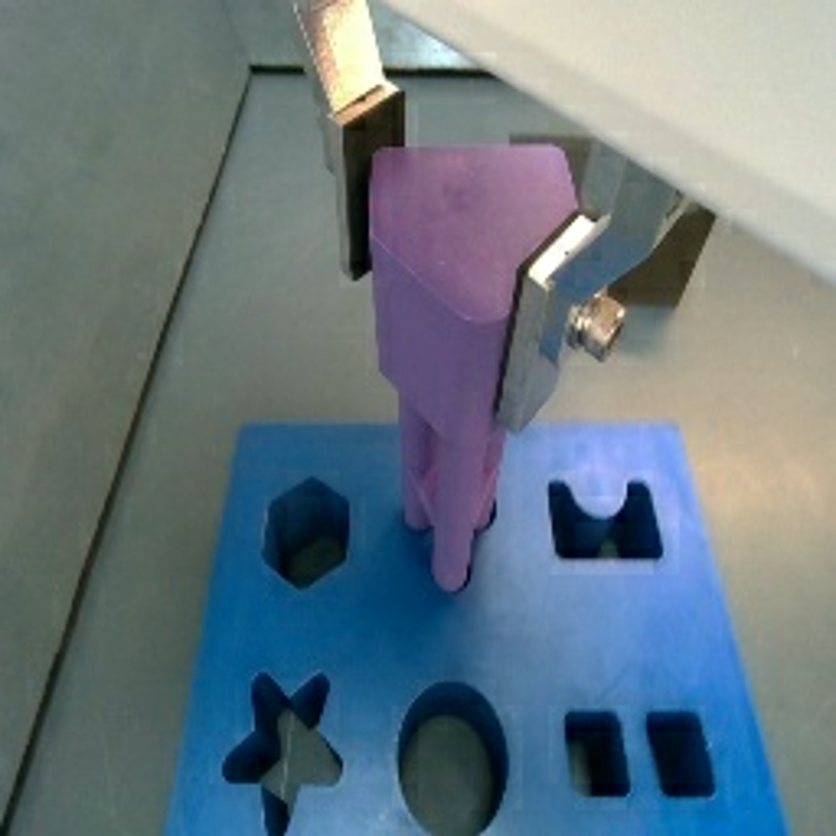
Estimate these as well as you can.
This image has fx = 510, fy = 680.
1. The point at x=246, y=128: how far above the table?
0.0 centimetres
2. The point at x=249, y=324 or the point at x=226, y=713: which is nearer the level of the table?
The point at x=249, y=324
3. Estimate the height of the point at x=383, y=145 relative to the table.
18.6 centimetres
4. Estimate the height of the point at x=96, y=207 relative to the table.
5.8 centimetres
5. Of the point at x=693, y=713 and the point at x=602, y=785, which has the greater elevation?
The point at x=693, y=713
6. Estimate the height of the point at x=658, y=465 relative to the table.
4.9 centimetres
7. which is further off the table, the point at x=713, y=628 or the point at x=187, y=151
The point at x=713, y=628
